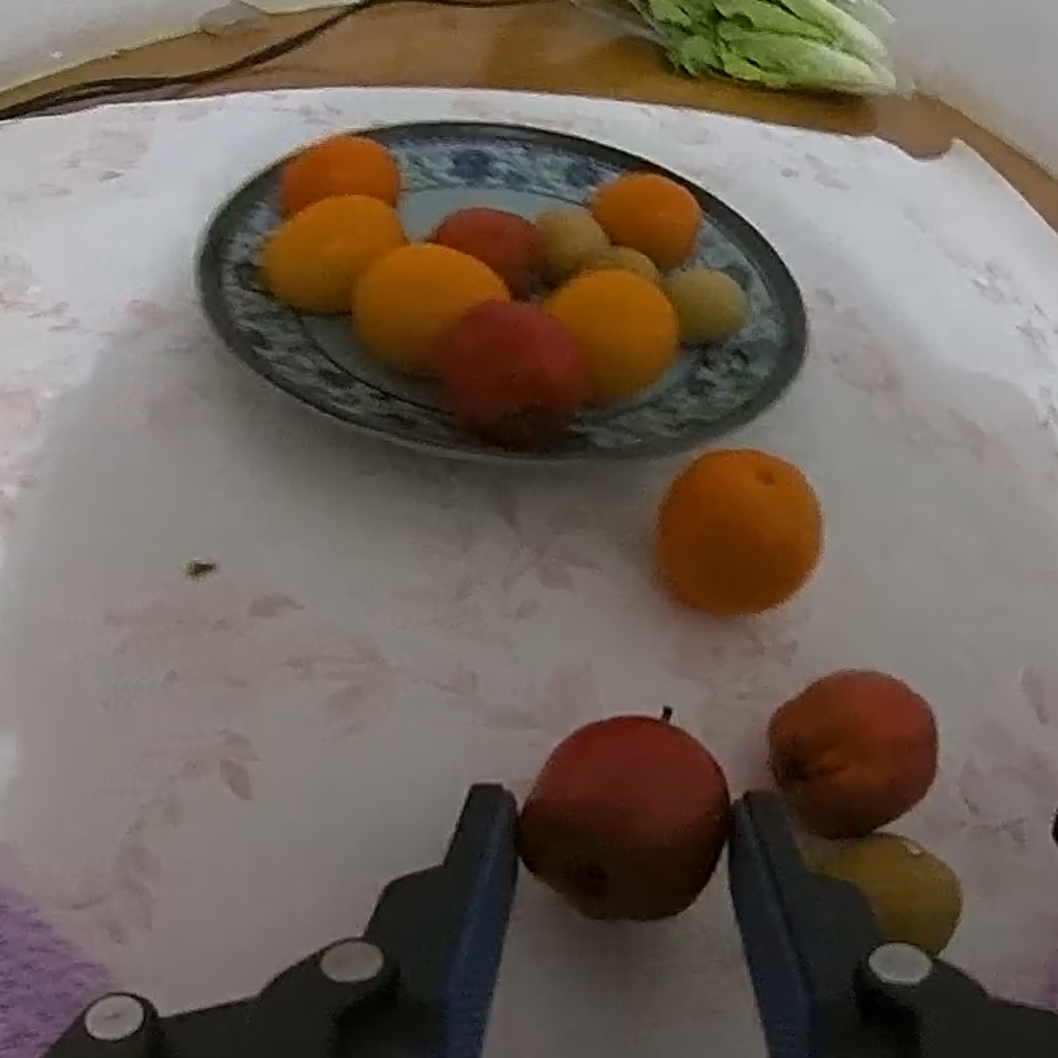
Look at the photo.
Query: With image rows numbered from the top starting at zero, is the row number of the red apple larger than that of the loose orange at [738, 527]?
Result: Yes.
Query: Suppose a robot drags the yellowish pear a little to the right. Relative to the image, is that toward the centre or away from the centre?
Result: Away from the centre.
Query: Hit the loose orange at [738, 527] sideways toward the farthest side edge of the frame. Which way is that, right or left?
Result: Left.
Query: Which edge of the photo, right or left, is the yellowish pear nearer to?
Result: Right.
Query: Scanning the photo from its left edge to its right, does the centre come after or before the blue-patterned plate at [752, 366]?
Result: Before.
